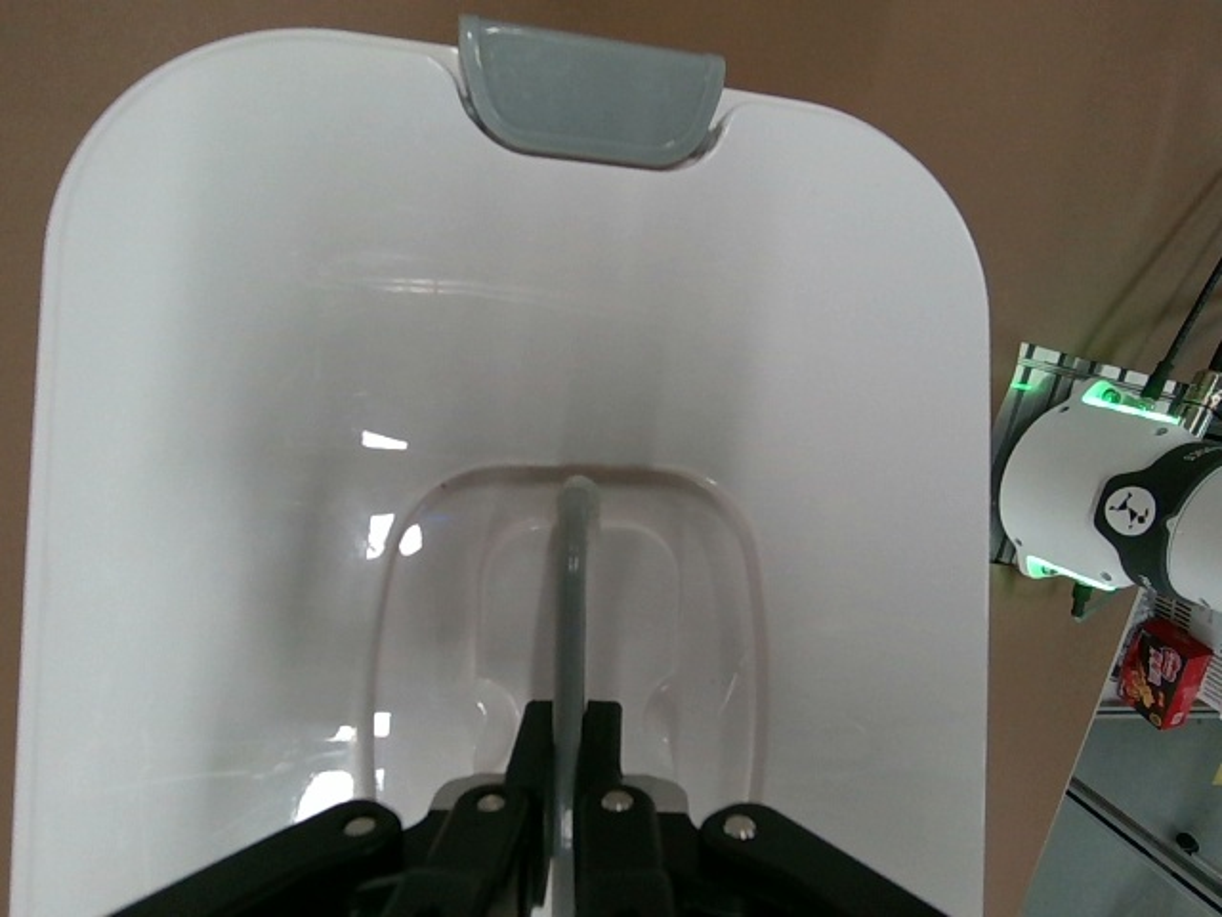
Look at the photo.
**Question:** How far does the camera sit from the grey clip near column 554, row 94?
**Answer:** Around 162 mm.

